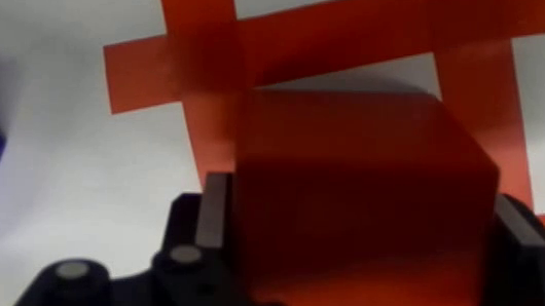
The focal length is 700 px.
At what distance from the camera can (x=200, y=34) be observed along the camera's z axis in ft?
0.58

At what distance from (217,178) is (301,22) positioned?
45 millimetres

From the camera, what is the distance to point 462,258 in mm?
145

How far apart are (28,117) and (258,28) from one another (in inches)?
2.68

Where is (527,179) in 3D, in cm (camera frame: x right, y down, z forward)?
(6.5, 0.6, 18.8)

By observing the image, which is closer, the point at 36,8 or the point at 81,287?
the point at 81,287

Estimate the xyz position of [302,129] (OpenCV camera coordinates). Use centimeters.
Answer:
(0.6, -0.5, 15.3)

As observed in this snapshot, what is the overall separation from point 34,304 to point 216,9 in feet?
0.30

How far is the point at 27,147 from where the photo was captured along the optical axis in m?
0.19

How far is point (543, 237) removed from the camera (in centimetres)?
14.3

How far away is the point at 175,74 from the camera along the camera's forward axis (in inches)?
7.15

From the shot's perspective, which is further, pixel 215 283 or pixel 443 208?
pixel 443 208

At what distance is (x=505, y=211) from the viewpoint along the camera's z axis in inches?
6.22

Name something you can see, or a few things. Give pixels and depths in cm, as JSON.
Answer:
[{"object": "marked zone", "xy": [337, 34], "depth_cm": 17.6}, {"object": "orange block", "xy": [364, 221], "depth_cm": 14.1}]

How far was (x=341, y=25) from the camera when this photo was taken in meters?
0.17

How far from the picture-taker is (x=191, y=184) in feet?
0.63

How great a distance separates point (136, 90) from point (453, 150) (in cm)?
8.3

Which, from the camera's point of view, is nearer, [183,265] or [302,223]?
[183,265]
